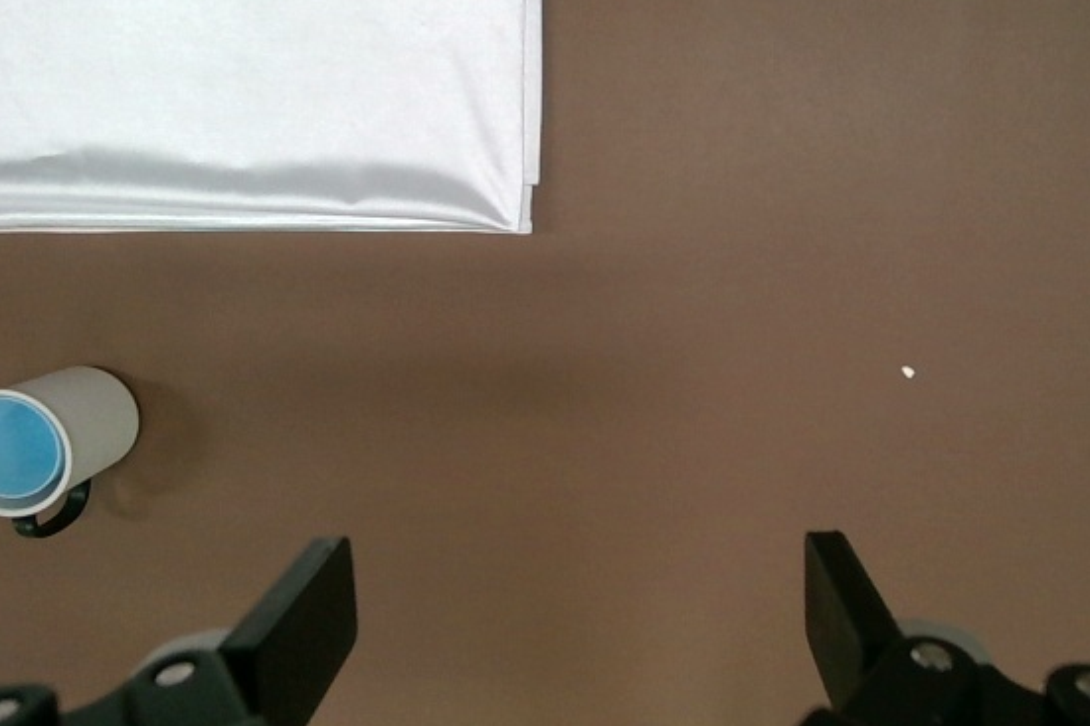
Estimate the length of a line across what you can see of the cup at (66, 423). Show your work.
Real size ≈ 12.7 cm
Endpoints: (66, 368), (66, 525)
Apparent size = 525 − 368 = 157 px
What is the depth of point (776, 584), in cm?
62.8
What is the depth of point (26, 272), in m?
0.614
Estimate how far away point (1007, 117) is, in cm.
57.8
